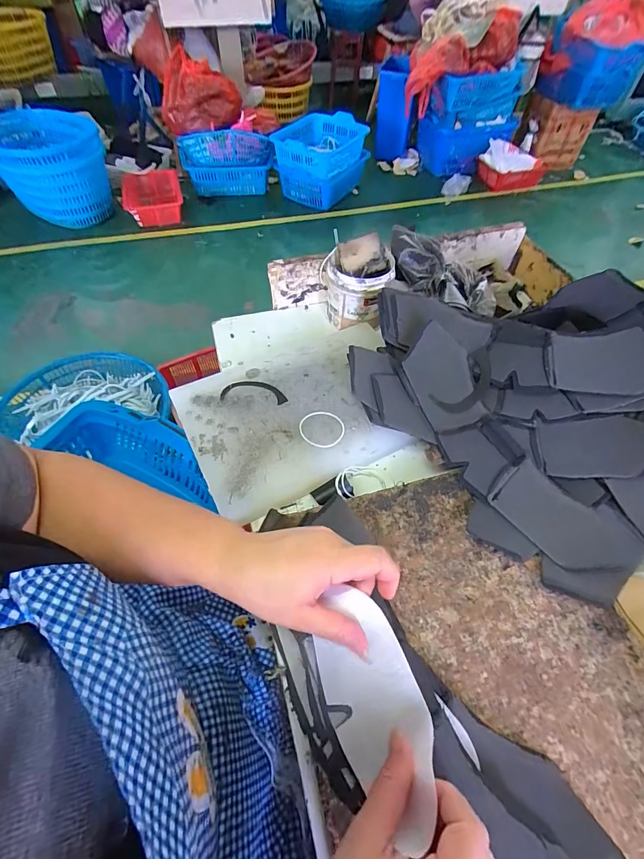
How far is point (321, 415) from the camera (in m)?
0.45
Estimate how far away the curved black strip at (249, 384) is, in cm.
48.1
